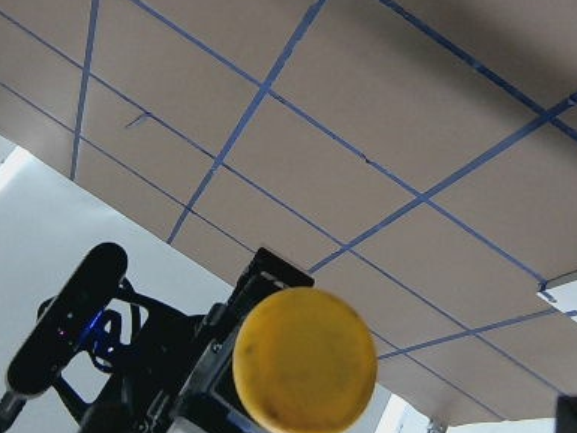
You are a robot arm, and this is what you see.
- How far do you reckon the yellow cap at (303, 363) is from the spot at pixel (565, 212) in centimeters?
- 65.4 cm
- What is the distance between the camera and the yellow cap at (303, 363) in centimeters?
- 17.1 cm
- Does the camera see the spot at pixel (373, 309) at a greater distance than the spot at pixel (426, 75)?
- yes
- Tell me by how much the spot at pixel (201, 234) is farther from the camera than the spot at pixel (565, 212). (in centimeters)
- 59.6 cm
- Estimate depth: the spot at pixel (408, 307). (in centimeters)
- 116.3 cm
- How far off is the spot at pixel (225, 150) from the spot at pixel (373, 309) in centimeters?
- 42.1 cm
